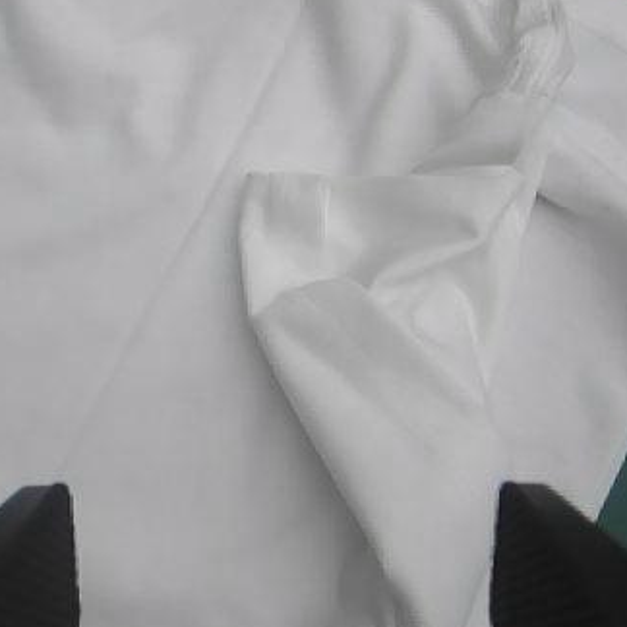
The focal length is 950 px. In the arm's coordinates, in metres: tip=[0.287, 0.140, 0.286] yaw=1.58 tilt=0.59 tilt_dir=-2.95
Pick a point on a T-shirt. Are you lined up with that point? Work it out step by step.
T-shirt: pixel (254, 211)
Going straight down, the gripper lands at: (336, 532)
Error right in the picture ≈ -0.029 m
Error up in the picture ≈ 0.107 m
Picture right, in the arm's axes = (cos(yaw), sin(yaw)) = (cos(1.58), sin(1.58)) = (-0.009, 1.000)
Picture up, in the arm's axes = (-sin(yaw), cos(yaw)) = (-1.000, -0.009)
Move = error right × picture right + error up × picture up = -0.029 × (-0.009, 1.000) + 0.107 × (-1.000, -0.009) = (-0.107, -0.030) m
New position = tip + move = (0.287, 0.140) + (-0.107, -0.030) = (0.180, 0.110) m
Length of the move = √((-0.107)² + (-0.030)²) = 0.111 m
Lined up (within 0.02 m)? 0.111 ≥ 0.02, so no
